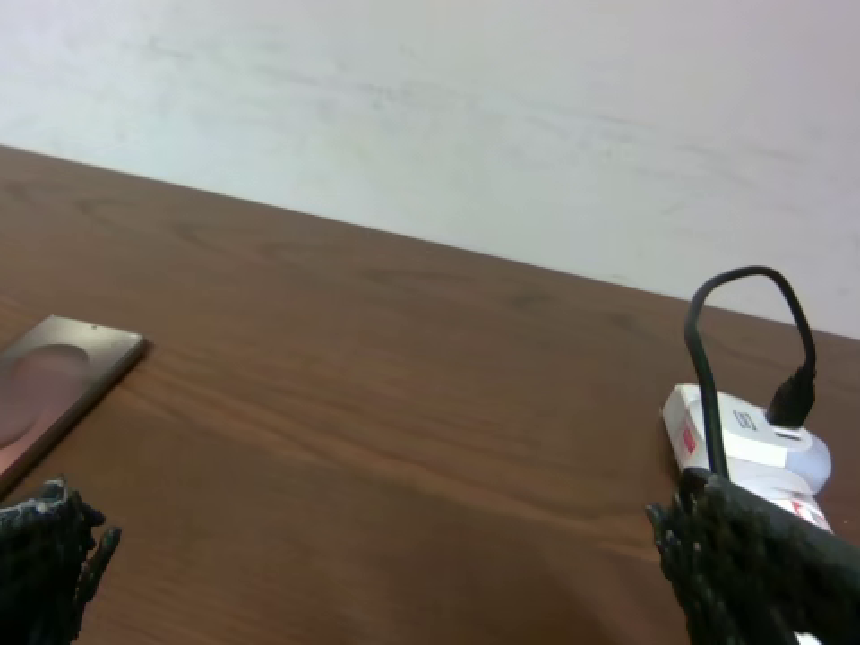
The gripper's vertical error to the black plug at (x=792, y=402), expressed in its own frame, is 9.8 cm down.
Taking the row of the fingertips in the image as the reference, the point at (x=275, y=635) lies below it.
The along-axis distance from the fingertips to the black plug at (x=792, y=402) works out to 19.3 cm.
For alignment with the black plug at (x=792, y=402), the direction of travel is right.
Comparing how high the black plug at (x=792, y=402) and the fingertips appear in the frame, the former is higher.
